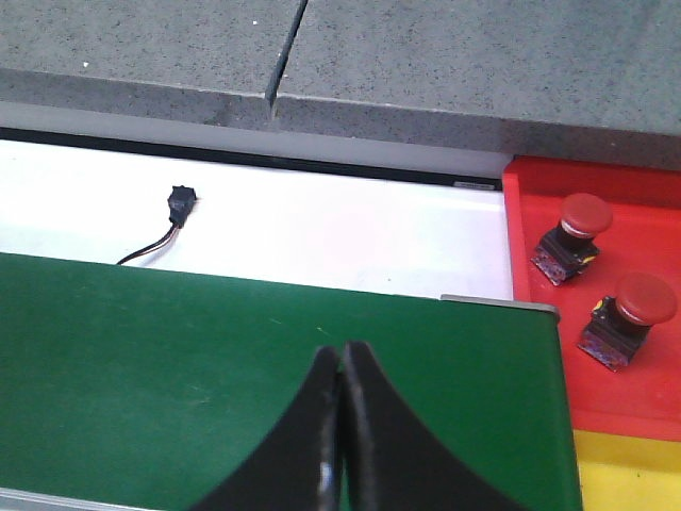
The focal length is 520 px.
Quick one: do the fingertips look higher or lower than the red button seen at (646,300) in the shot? Lower
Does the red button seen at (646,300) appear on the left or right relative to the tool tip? Right
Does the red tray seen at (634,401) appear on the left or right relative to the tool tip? Right
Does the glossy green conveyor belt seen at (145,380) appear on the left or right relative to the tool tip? Left
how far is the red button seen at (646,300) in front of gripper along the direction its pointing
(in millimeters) 215 mm
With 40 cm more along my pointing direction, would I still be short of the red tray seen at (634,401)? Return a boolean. False
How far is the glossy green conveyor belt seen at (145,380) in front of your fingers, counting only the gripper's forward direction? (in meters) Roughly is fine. 0.17 m
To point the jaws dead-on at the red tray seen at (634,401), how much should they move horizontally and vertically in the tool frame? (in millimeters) Right 210 mm, down 170 mm
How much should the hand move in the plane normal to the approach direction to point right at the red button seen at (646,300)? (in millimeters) Right 198 mm, down 86 mm
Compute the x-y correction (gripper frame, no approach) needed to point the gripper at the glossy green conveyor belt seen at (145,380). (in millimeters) Left 120 mm, down 118 mm
